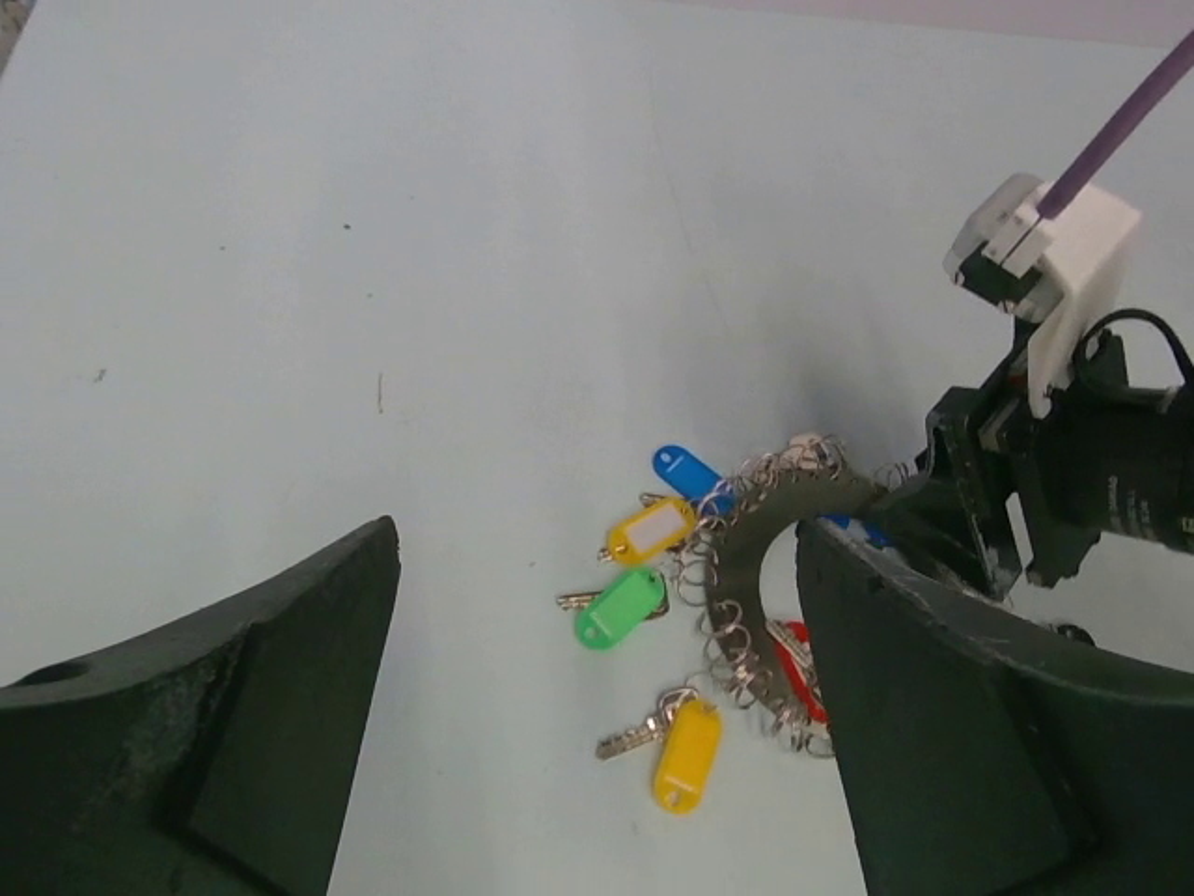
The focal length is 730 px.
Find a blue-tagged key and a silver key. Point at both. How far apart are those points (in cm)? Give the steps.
Blue-tagged key: pixel (674, 462), depth: about 39.1 cm
Silver key: pixel (657, 723), depth: about 32.7 cm
Offset across the image: about 11.8 cm
Depth offset = 39.1 - 32.7 = 6.4 cm
Total distance = sqrt(offset across the image^2 + depth offset^2) = sqrt(11.8^2 + 6.4^2) = 13.4 cm
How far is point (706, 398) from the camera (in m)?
0.42
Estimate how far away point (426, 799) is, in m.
0.30
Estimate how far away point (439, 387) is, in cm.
39.9
